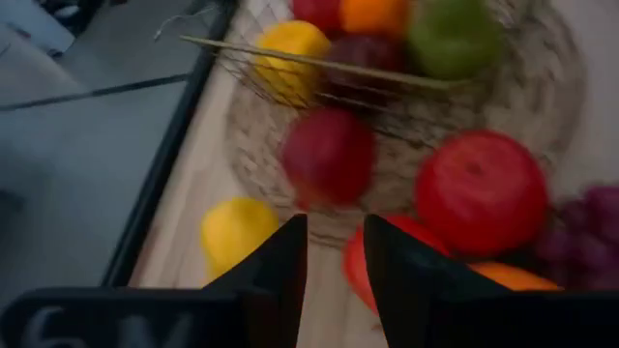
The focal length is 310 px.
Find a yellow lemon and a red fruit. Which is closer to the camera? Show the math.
Yellow lemon: at (239, 222), depth ~ 25.0 cm
Red fruit: at (480, 185), depth ~ 17.9 cm
Comparison: 17.9 < 25.0
Closer to the camera: red fruit
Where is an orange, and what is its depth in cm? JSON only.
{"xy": [513, 276], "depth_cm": 16.8}
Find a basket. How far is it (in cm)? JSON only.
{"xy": [520, 101], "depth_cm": 26.9}
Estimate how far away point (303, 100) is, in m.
0.325
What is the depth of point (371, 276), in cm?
9.6
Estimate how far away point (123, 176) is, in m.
1.750
